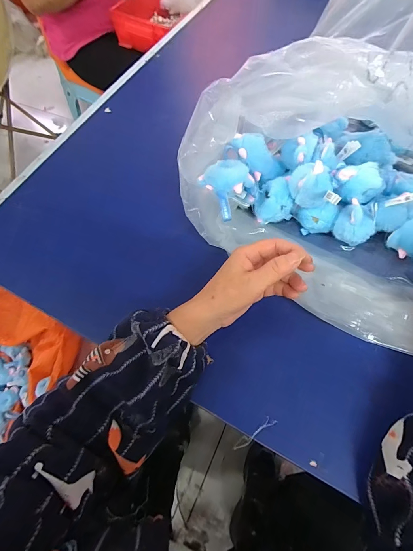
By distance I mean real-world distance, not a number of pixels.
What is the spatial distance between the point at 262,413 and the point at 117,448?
0.513 ft

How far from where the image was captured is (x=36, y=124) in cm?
126.6

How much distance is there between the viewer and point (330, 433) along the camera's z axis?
1.004 ft

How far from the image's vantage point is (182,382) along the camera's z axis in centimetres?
29.4

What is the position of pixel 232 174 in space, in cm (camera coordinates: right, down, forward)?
(3.3, -12.8, 35.5)

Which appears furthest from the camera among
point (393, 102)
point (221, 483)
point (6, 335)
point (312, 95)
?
point (6, 335)

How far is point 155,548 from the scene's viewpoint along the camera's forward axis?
249 mm

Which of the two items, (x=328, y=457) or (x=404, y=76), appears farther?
(x=328, y=457)

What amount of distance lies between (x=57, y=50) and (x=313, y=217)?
119.9 centimetres

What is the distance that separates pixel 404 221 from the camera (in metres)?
0.369

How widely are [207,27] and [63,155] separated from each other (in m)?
0.545

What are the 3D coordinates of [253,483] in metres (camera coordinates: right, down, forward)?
(0.113, 0.498, 0.669)

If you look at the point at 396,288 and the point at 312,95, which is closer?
the point at 312,95

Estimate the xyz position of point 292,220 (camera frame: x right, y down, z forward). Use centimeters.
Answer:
(12.6, -8.1, 41.1)

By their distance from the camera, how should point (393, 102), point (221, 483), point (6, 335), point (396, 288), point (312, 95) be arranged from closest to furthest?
point (393, 102)
point (312, 95)
point (396, 288)
point (221, 483)
point (6, 335)

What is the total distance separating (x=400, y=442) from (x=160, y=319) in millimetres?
261

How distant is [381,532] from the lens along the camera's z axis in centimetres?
25.5

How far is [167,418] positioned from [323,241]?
1.022ft

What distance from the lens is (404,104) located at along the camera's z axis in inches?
10.45

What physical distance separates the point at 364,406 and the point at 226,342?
17.0 cm

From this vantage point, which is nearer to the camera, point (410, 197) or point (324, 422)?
point (324, 422)

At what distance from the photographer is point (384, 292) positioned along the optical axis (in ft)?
1.115

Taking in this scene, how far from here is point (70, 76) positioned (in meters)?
1.130
